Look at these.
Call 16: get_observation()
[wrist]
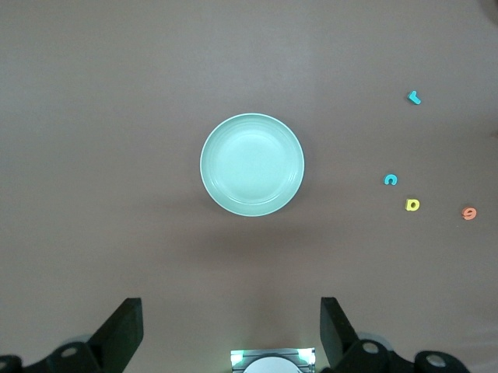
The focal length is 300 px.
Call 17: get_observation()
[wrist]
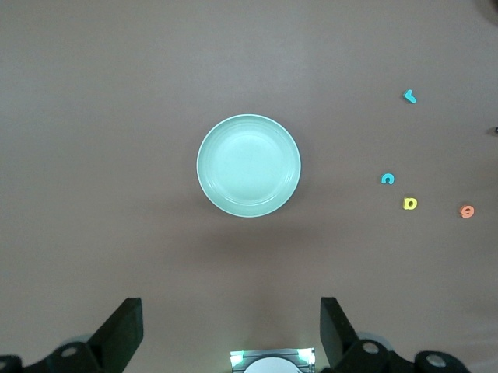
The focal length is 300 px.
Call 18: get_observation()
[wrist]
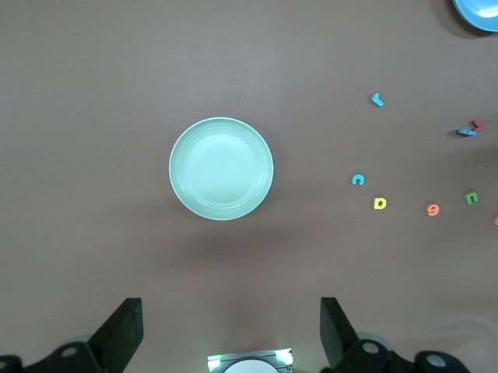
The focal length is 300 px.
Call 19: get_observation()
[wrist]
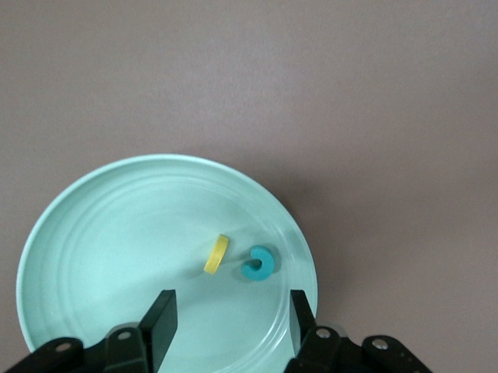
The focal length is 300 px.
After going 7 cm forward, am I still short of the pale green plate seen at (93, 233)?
No
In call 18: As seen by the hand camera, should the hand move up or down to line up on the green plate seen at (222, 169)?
up
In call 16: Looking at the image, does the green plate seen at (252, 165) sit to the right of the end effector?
Yes
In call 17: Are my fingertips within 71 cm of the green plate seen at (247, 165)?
Yes
